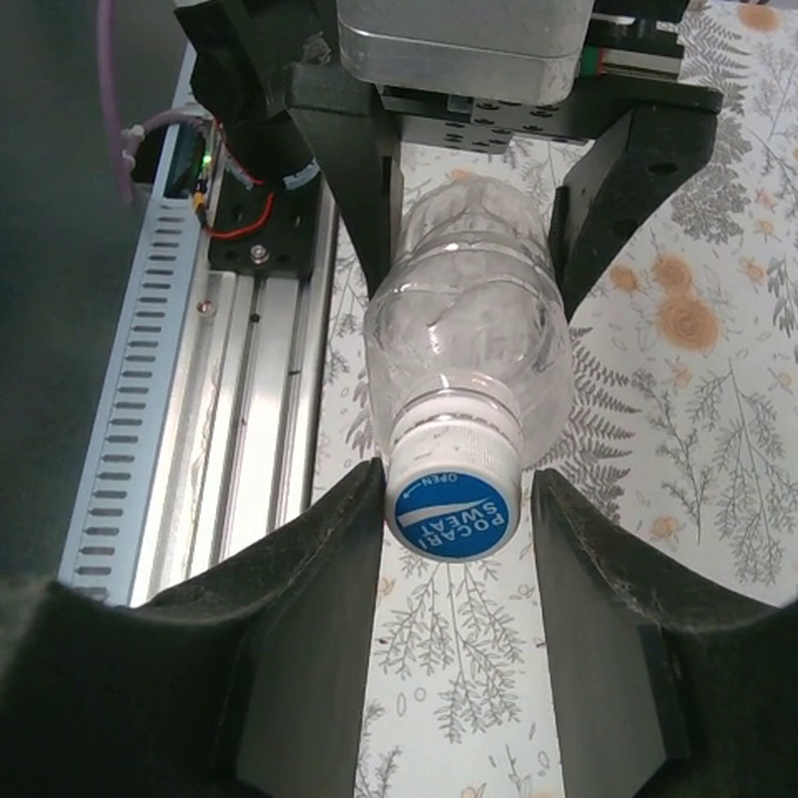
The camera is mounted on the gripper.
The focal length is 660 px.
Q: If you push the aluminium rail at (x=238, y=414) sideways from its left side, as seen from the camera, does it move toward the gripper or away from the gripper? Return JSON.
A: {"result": "toward the gripper"}
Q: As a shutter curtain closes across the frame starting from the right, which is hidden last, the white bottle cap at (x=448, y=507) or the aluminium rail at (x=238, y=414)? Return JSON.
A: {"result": "the aluminium rail"}
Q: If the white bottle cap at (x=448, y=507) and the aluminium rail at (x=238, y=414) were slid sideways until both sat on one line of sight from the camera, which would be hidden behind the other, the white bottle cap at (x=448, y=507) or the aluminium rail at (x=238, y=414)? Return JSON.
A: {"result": "the aluminium rail"}
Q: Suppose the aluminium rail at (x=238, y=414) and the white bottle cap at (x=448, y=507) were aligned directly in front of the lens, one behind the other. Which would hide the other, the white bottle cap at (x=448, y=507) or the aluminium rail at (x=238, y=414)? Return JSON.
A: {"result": "the white bottle cap"}
